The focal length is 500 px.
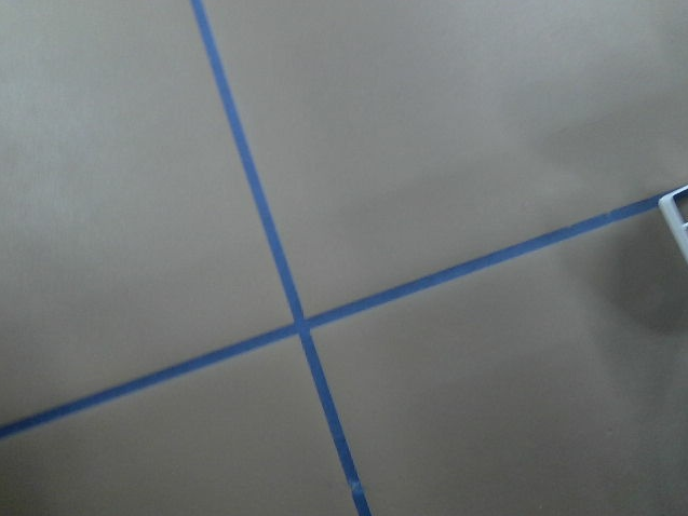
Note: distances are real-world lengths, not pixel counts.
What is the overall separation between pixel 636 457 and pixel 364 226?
11.18 inches

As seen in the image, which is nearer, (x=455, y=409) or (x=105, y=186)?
(x=455, y=409)

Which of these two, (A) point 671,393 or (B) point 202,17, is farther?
(B) point 202,17

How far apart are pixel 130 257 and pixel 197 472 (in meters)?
0.187

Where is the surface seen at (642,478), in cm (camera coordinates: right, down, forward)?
(23.5, 17.4, 39.2)

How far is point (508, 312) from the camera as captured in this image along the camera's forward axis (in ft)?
1.340

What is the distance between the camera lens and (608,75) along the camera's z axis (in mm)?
420

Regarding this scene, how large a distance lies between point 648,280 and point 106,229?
17.81 inches

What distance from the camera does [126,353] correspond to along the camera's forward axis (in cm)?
42.1

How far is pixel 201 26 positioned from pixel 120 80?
85 millimetres

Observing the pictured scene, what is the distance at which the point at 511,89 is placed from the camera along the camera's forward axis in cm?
42.3

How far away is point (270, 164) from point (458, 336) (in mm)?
213

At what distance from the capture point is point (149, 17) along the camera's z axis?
1.457ft

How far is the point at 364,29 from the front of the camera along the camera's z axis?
433 millimetres

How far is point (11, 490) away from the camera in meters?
0.415

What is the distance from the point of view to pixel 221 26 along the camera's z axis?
440mm

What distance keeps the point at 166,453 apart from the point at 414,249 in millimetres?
264

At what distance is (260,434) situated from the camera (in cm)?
41.0

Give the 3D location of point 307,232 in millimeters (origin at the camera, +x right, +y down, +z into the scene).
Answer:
(-31, -21, 422)

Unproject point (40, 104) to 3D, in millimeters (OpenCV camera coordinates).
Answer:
(-268, -136, 443)
